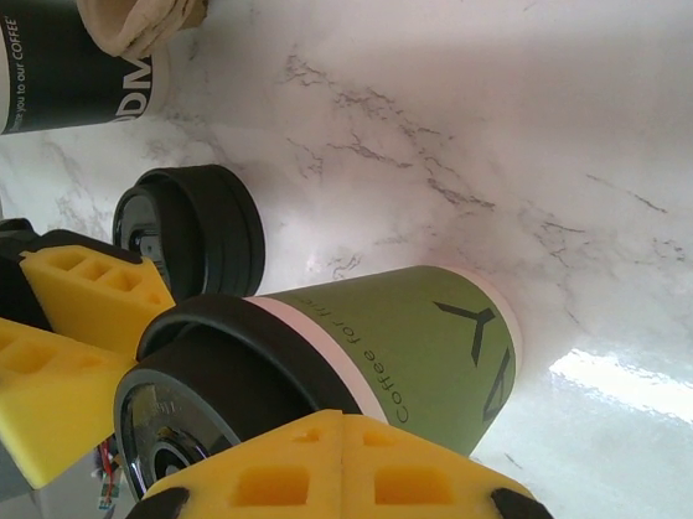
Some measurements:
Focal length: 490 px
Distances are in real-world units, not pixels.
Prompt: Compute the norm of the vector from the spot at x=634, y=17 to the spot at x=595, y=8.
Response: Estimated: 1.2 cm.

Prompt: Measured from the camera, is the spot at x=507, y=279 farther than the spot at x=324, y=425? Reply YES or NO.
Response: YES

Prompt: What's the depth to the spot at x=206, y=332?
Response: Approximately 11.3 cm.

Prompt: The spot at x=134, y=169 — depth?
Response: 35.8 cm, roughly.

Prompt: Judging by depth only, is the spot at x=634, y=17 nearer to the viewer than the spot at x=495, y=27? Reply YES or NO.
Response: YES

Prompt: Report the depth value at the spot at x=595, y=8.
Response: The camera is 14.7 cm from the spot at x=595, y=8.

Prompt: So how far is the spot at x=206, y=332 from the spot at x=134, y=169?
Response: Around 28.8 cm.

